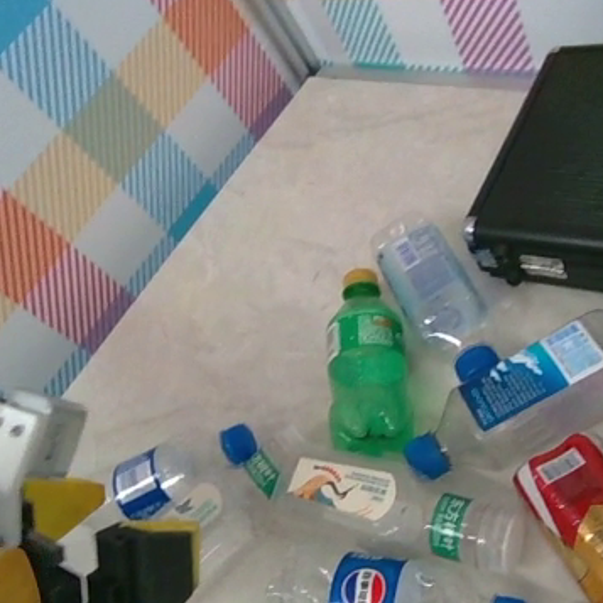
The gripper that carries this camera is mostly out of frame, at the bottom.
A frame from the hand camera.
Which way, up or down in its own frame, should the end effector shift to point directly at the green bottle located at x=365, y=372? Down.
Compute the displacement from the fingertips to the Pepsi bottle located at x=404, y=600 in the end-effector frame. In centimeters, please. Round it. 3 cm right, 23 cm down, 21 cm forward.
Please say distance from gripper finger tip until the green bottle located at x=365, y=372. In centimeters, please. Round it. 39 cm.
